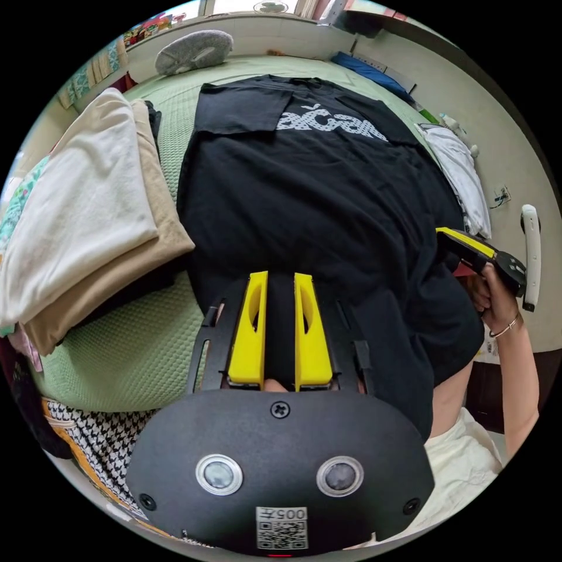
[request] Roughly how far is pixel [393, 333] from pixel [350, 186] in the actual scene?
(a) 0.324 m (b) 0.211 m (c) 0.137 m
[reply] (b) 0.211 m
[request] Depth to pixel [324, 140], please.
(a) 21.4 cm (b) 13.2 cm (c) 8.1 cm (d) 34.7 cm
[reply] (a) 21.4 cm
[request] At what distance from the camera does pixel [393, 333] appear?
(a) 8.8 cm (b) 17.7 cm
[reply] (b) 17.7 cm
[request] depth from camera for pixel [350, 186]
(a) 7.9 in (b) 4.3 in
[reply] (a) 7.9 in
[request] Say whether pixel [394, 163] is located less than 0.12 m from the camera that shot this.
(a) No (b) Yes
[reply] (a) No
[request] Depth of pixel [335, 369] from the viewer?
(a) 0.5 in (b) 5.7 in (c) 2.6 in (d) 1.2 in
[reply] (c) 2.6 in
